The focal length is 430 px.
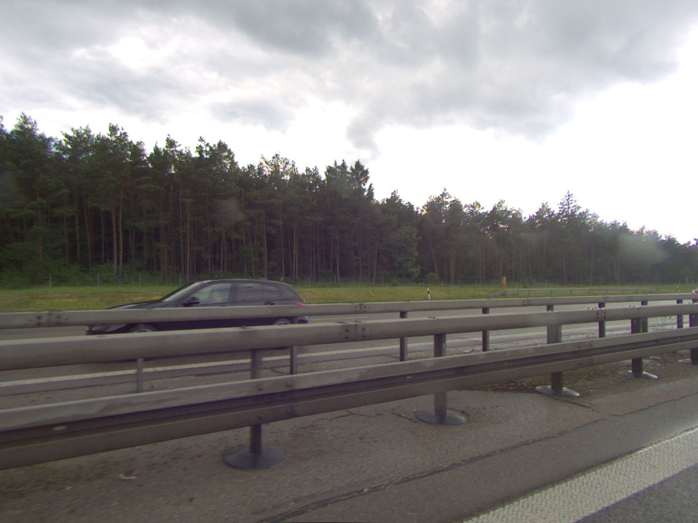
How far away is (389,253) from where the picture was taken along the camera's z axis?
199 feet

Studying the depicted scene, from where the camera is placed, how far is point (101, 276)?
38.9 meters

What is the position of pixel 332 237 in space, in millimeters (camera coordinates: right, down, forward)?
(-2453, -3436, 64359)

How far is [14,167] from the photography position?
34248 millimetres

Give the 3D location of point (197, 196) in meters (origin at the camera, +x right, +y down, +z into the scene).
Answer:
(-16.43, -6.77, 45.83)

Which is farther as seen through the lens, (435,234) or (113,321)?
(435,234)

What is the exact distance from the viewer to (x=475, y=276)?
70.4 meters

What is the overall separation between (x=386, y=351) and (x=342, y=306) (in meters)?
1.86

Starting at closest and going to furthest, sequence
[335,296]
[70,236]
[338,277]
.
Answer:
[335,296] < [70,236] < [338,277]

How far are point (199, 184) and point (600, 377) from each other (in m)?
42.2

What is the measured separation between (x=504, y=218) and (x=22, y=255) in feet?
216

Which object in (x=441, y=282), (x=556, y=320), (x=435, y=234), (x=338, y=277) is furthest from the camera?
(x=435, y=234)

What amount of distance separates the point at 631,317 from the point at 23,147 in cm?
4358

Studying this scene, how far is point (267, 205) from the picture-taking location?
153ft

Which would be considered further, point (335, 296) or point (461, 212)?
point (461, 212)

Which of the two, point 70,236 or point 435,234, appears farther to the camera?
point 435,234

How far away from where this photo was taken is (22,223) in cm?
4107

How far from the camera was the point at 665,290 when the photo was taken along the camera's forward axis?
12159 millimetres

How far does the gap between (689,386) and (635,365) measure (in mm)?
858

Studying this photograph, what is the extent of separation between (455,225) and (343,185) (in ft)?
64.1

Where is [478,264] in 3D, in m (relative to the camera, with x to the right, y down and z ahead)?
(21.18, 0.56, 71.40)

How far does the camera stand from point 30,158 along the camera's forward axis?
3454 centimetres

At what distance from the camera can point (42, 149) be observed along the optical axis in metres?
35.7
